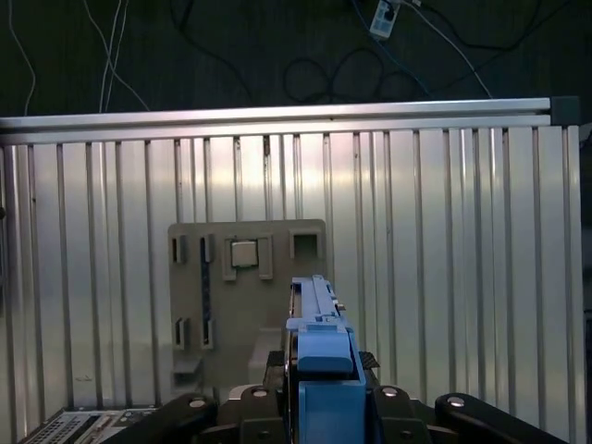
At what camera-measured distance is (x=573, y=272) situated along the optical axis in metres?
0.487

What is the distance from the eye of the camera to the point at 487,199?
1.597 ft

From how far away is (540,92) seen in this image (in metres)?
1.339

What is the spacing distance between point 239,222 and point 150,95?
3.541ft

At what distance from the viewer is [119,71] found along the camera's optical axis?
1.338 metres

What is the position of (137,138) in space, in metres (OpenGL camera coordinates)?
(-0.210, 0.119, -0.488)

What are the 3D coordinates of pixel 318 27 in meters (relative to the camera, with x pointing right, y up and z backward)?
(0.088, 0.727, -1.322)

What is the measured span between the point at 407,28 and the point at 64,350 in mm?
1419

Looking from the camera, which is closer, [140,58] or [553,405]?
[553,405]

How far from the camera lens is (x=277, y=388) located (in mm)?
118

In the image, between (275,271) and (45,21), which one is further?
(45,21)

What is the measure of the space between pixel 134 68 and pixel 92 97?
0.190 metres

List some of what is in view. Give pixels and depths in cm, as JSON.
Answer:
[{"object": "grey fixture plate", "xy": [277, 305], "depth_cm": 48.0}, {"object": "disk", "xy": [316, 323], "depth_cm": 14.2}]

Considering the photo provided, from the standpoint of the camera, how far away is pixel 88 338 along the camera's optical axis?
490 mm

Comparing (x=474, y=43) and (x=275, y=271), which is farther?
(x=474, y=43)

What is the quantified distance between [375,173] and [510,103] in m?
0.202

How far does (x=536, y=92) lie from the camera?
1.339 m

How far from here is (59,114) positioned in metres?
1.345
